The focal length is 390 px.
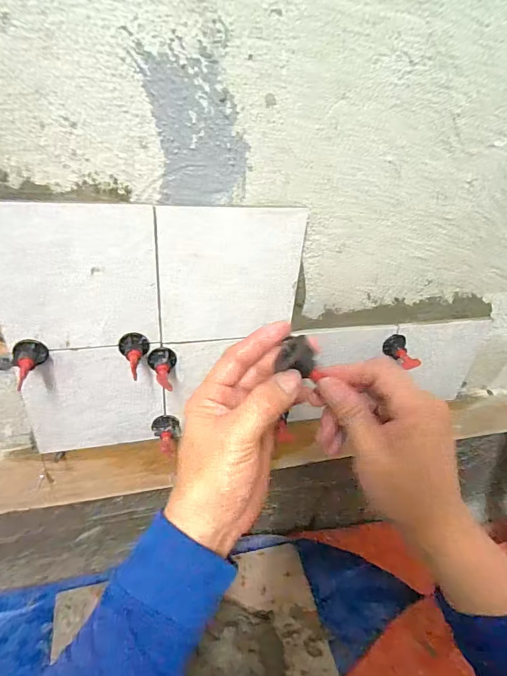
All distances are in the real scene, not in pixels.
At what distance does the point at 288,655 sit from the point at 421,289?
1.982 ft

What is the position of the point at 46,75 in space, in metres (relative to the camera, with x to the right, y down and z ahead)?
(-0.157, -0.200, 0.300)

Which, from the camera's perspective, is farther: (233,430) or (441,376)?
(441,376)

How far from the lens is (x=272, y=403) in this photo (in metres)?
0.255

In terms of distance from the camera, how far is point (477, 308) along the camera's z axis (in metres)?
0.555

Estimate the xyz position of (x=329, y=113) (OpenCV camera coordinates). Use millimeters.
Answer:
(71, -209, 366)

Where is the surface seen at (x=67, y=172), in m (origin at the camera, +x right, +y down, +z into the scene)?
(-0.160, -0.143, 0.339)

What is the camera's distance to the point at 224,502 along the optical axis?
0.816 feet

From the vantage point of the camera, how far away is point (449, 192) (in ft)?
1.450

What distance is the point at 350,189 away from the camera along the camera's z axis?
413 millimetres

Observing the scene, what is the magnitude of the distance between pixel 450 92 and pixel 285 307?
0.863 ft

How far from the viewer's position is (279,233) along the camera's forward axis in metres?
0.402

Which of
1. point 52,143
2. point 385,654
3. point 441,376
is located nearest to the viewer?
point 52,143

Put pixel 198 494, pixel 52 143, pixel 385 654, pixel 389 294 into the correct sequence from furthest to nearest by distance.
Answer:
pixel 385 654 → pixel 389 294 → pixel 52 143 → pixel 198 494

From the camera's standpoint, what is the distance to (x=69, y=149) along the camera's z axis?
0.330 meters

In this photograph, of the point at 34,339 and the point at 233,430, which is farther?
the point at 34,339

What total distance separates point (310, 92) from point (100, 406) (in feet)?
1.305

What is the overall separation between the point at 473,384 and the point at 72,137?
637 mm

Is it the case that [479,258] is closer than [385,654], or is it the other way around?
[479,258]

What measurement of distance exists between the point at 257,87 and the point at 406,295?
307 mm

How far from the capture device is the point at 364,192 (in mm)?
419

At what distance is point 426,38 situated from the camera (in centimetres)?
35.0

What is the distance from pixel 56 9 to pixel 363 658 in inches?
36.12
